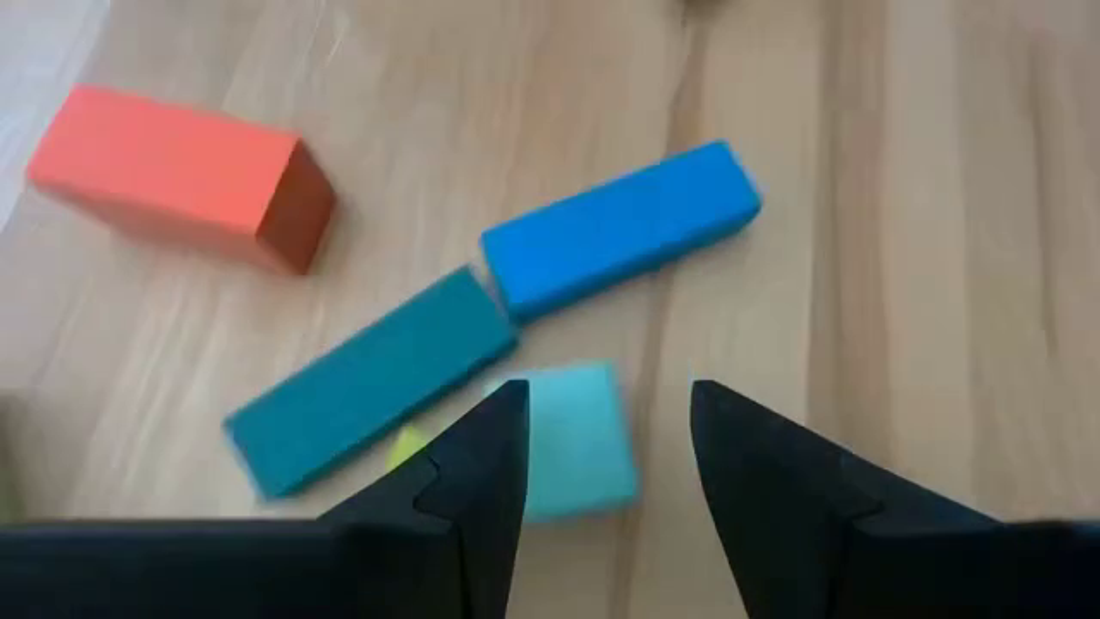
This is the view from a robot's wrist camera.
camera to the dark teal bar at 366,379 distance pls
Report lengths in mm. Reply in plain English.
The distance from the camera to the dark teal bar at 366,379 is 138 mm.
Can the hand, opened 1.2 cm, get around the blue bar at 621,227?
No
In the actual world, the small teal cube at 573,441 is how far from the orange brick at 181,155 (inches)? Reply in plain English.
The vector from the small teal cube at 573,441 to the orange brick at 181,155 has a length of 4.7 in.
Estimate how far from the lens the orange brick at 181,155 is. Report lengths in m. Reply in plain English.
The orange brick at 181,155 is at a depth of 0.137 m.
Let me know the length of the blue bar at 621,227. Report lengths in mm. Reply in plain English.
The longest visible dimension of the blue bar at 621,227 is 76 mm.
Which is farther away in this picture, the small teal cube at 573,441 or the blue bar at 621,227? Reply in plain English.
Between the blue bar at 621,227 and the small teal cube at 573,441, the one that lies farther from the camera is the blue bar.
